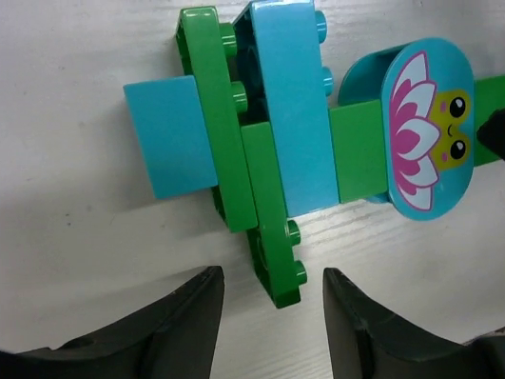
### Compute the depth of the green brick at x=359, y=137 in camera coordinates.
Maybe 4.8 in.

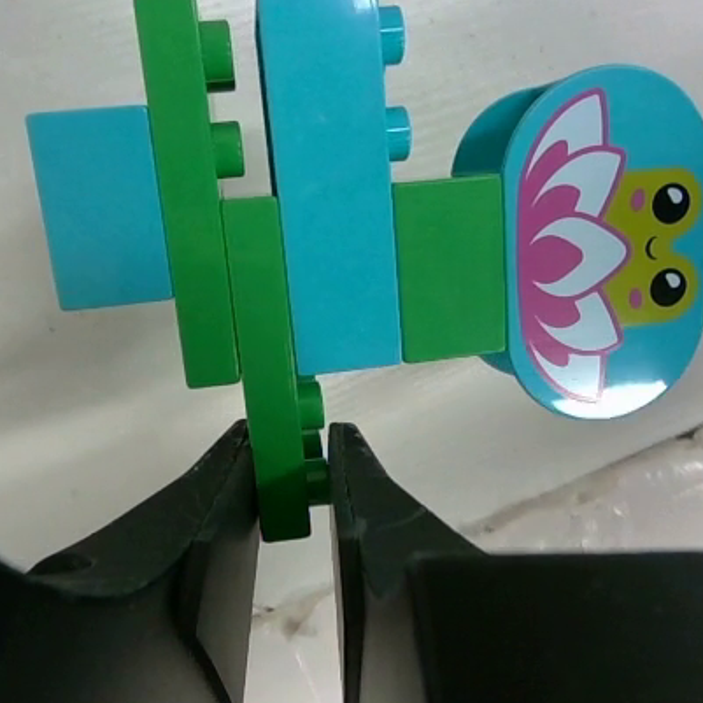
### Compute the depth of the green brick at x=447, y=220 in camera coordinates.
Maybe 4.6 in.

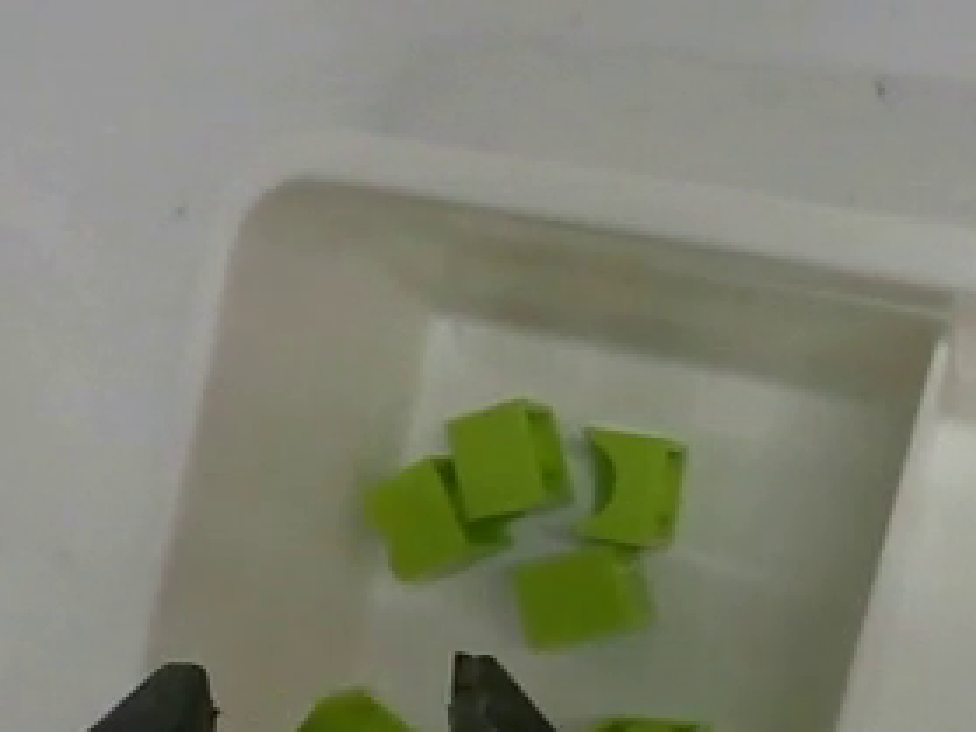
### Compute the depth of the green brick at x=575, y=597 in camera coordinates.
Maybe 8.1 in.

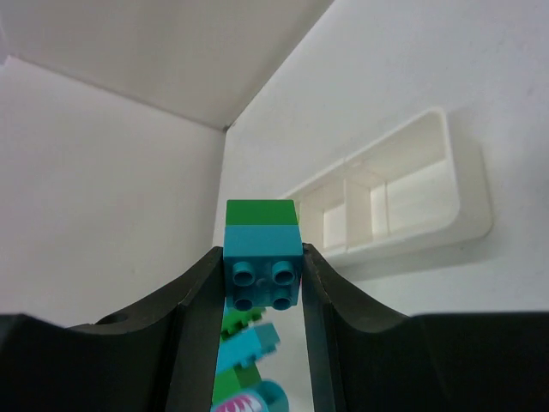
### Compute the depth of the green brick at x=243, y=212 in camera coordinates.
Maybe 6.1 in.

